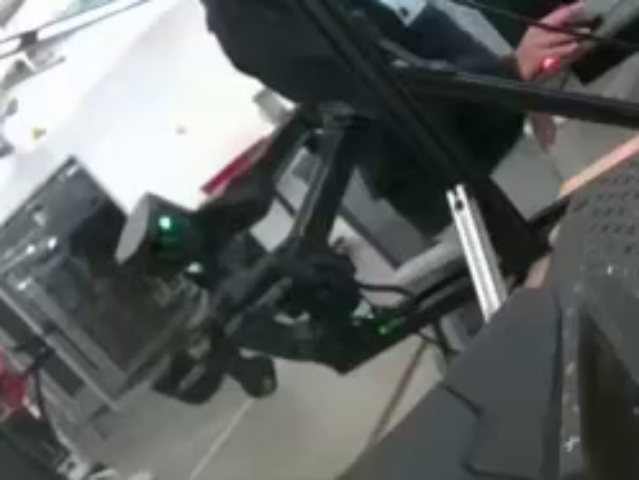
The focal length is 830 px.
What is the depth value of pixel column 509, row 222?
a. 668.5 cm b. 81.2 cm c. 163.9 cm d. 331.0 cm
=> b.
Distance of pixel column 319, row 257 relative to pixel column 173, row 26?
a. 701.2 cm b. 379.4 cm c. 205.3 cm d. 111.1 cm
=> b.
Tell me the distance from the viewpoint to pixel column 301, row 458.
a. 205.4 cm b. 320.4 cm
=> b.
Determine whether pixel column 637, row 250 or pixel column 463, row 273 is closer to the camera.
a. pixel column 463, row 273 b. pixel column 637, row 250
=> b.
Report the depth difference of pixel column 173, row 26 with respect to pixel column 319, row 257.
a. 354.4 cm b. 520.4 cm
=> a.
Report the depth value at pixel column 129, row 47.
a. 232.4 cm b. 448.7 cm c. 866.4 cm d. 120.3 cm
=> b.
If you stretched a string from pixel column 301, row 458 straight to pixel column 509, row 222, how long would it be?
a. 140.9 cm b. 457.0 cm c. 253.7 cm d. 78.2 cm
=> c.
